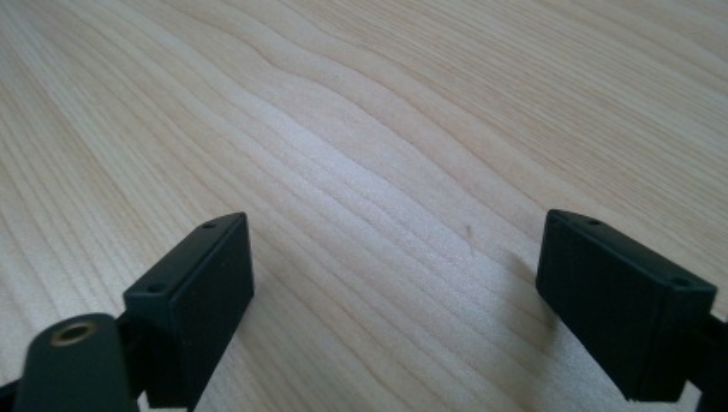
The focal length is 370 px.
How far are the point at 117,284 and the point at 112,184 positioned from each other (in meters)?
0.03

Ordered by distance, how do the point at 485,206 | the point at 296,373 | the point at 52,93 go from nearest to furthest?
1. the point at 296,373
2. the point at 485,206
3. the point at 52,93

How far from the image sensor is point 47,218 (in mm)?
111

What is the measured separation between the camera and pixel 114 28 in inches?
6.07

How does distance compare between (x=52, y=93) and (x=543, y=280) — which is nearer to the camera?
(x=543, y=280)

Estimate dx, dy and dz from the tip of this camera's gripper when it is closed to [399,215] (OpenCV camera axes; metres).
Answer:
(0.002, -0.004, 0.000)

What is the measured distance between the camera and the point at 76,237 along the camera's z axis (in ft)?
0.36

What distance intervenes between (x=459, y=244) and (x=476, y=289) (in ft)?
0.04

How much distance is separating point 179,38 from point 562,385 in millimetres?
178

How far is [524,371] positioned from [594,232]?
1.61 inches

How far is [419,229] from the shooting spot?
0.11 meters

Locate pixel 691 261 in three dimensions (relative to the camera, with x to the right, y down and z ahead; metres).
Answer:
(0.094, 0.016, 0.106)

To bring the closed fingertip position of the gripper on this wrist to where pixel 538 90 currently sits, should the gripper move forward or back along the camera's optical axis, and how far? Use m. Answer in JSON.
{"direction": "forward", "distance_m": 0.026}

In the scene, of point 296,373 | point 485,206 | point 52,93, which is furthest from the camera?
point 52,93

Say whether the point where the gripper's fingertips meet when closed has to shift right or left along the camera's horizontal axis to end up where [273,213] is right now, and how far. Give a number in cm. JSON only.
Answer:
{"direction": "left", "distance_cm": 3.6}

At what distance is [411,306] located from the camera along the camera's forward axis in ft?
0.33

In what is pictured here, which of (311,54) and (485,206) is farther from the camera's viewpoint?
(311,54)

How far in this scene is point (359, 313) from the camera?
9.9 cm

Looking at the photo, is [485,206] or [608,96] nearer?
[485,206]

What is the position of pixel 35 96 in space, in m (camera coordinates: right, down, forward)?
(-0.120, -0.040, 0.135)

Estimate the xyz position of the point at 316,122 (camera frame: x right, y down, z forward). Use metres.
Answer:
(-0.016, -0.029, 0.130)

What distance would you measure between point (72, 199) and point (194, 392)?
0.284ft

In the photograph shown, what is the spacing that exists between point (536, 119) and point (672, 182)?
46 millimetres

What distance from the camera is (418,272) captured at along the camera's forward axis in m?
0.10

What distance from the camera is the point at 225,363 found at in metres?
0.09

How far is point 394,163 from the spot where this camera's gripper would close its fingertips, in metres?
0.02

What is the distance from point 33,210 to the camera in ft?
0.37
